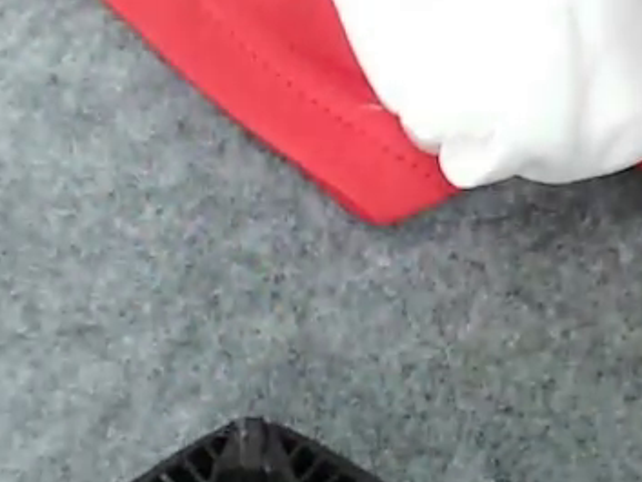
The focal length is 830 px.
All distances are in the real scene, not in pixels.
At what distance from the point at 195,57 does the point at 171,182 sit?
0.021 metres

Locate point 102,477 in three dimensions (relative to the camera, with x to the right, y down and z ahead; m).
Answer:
(-0.034, 0.037, 0.126)

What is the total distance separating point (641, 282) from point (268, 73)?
70 mm

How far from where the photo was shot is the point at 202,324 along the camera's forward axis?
0.435 feet

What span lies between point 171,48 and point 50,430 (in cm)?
6.6

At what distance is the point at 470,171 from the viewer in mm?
127

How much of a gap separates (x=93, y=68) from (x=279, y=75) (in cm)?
3.1

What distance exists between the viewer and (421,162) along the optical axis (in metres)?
0.135

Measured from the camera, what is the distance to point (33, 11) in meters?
0.143

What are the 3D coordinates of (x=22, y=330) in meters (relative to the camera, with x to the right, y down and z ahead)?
(-0.048, 0.014, 0.131)

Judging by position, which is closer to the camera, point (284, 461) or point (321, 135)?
point (284, 461)

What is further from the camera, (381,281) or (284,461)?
(381,281)

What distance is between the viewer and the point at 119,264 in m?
0.134

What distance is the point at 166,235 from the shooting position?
0.444ft

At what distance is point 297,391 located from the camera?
131 mm

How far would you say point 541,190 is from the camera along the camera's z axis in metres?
0.139

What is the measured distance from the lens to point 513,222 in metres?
0.137

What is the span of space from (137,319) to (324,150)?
0.134ft

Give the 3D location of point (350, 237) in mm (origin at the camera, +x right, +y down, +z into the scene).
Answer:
(5, -1, 136)

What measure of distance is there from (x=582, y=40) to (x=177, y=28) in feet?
0.213
